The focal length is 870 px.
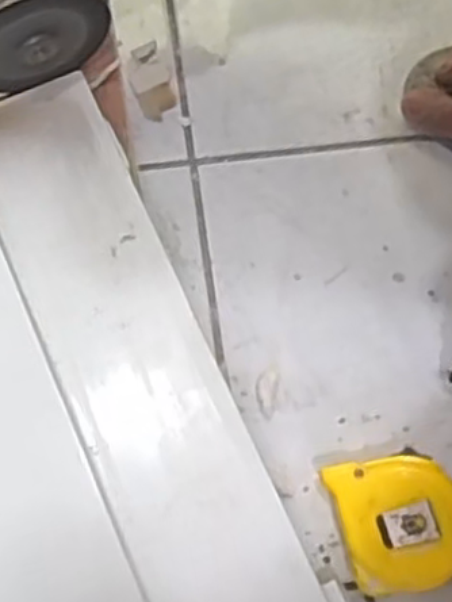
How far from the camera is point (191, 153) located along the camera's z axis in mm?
631

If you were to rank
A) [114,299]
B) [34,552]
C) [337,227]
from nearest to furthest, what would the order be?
1. [34,552]
2. [114,299]
3. [337,227]

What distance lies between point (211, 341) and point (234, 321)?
0.076ft

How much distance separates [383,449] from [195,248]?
18.3 centimetres

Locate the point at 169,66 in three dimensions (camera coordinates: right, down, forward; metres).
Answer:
(-0.042, -0.176, 0.648)

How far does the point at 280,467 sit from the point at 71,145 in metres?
0.25

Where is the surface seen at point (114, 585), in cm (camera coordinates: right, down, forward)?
(-6.4, 16.1, 50.0)

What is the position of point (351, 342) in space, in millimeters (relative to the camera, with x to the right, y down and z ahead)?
(83, 28, 597)

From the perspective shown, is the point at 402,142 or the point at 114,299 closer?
the point at 114,299

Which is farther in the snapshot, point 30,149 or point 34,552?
point 30,149

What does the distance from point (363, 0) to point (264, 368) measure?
30.2cm

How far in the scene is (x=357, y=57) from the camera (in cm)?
65.8

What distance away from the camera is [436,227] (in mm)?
624

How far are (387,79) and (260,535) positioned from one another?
1.126 feet

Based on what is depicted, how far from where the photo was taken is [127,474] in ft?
1.73

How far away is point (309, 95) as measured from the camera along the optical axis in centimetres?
64.9

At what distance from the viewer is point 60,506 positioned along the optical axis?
513 millimetres

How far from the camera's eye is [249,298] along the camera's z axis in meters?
0.60

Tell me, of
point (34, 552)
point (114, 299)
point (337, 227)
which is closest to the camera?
point (34, 552)

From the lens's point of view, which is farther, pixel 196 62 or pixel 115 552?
pixel 196 62

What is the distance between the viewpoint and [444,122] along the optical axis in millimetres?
620

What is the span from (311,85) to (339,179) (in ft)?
0.25

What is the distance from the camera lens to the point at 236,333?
1.936ft
